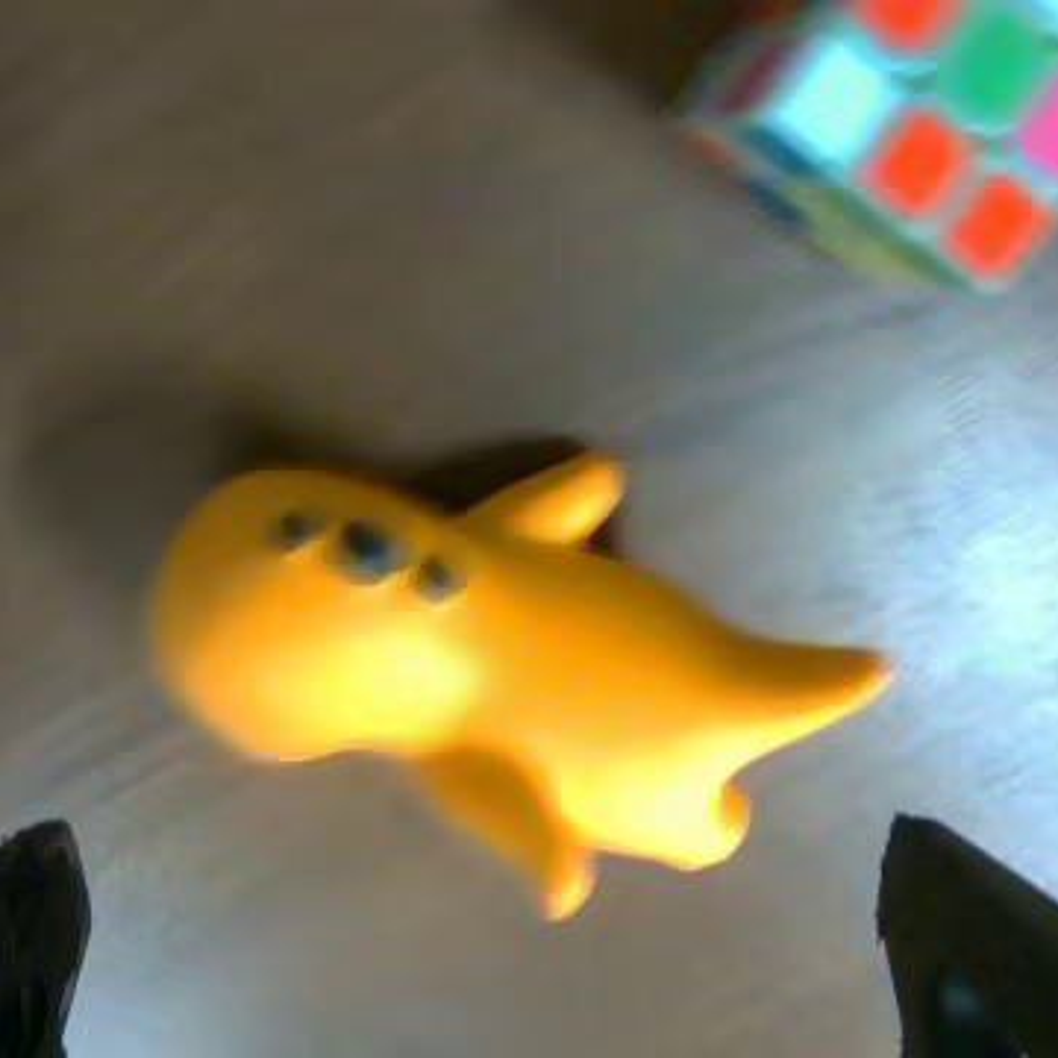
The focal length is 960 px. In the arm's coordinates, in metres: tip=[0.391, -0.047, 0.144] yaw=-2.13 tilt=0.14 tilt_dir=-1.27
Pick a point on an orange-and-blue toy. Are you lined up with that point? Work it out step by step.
Orange-and-blue toy: at (380, 627)
Where the gripper would land: (418, 555)
Error right in the image ~ -0.007 m
Error up in the image ~ -0.011 m
Image right, in the arm's axes = (cos(yaw), sin(yaw)) = (cos(-2.13), sin(-2.13)) = (-0.531, -0.848)
Image up, in the arm's axes = (-sin(yaw), cos(yaw)) = (0.848, -0.531)
Move = error right * image right + error up * image up = -0.007 * (-0.531, -0.848) + (-0.011) * (0.848, -0.531) = (-0.006, 0.012) m
New position = tip + move = (0.391, -0.047) + (-0.006, 0.012) = (0.385, -0.035) m
Distance to move = sqrt((-0.006)**2 + 0.012**2) = 0.013 m
Lined up (within 0.02 m)? 0.013 < 0.02, so yes
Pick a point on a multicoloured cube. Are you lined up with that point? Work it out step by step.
Multicoloured cube: at (915, 121)
Where the gripper would land: (418, 555)
Error right in the image ~ 0.086 m
Error up in the image ~ 0.077 m
Image right, in the arm's axes = (cos(yaw), sin(yaw)) = (cos(-2.13), sin(-2.13)) = (-0.531, -0.848)
Image up, in the arm's axes = (-sin(yaw), cos(yaw)) = (0.848, -0.531)
Move = error right * image right + error up * image up = 0.086 * (-0.531, -0.848) + 0.077 * (0.848, -0.531) = (0.020, -0.114) m
New position = tip + move = (0.391, -0.047) + (0.020, -0.114) = (0.411, -0.161) m
Distance to move = sqrt(0.020**2 + (-0.114)**2) = 0.116 m
Lined up (within 0.02 m)? 0.116 >= 0.02, so no
